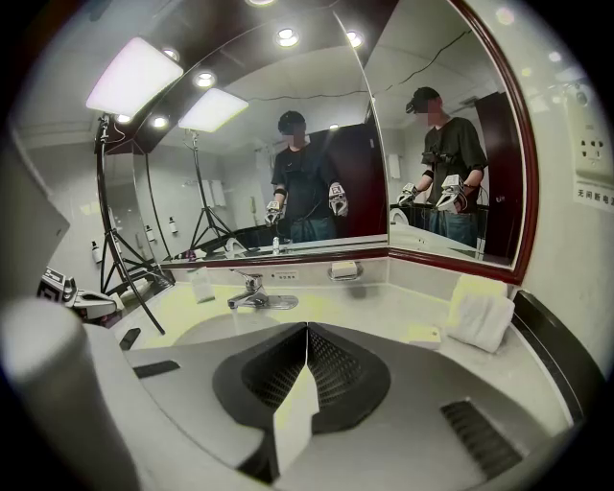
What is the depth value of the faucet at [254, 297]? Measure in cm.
approximately 43 cm
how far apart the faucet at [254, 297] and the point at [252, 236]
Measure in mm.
approximately 1840 mm
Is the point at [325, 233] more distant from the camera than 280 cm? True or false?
false
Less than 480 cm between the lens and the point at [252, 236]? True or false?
true
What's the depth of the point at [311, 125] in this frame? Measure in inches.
approximately 55 in
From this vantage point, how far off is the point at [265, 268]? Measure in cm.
approximately 54 cm
